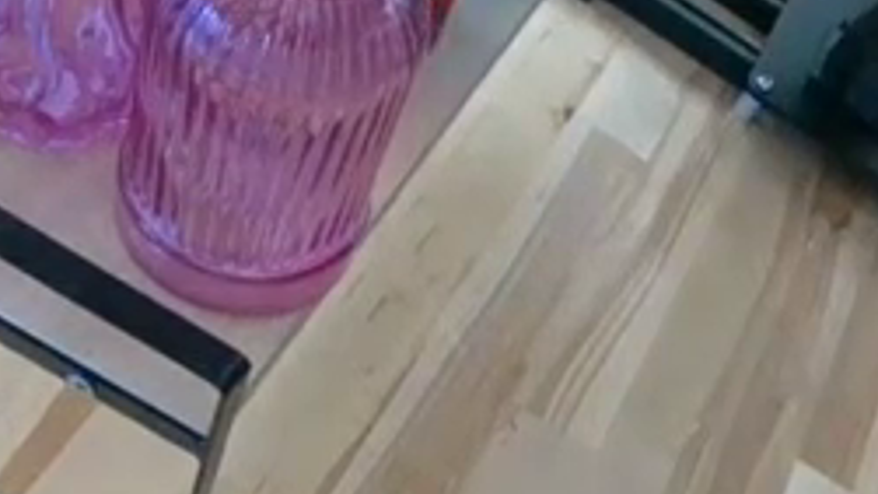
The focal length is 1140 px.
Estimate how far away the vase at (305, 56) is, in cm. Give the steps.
Real span ≈ 5.5 cm
Opposite edges: (151, 4), (406, 91)
Apparent span = √((406 − 151)² + (91 − 4)²) = 269 px
Distance = focal length × real span / apparent span = 1140 × 5.5 / 269 = 23.3 cm
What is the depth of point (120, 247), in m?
0.298
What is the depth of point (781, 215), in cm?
61.9
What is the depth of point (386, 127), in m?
0.263
